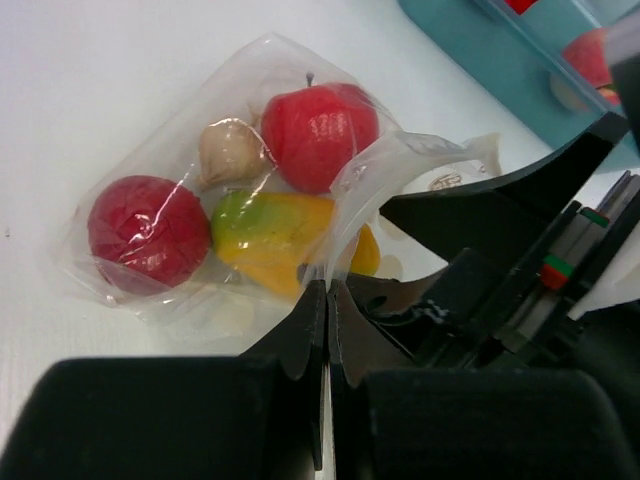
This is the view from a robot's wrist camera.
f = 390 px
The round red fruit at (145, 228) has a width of 2.5 inches.
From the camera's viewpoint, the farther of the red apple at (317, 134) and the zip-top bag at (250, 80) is the zip-top bag.
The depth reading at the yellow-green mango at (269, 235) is 9.1 inches.
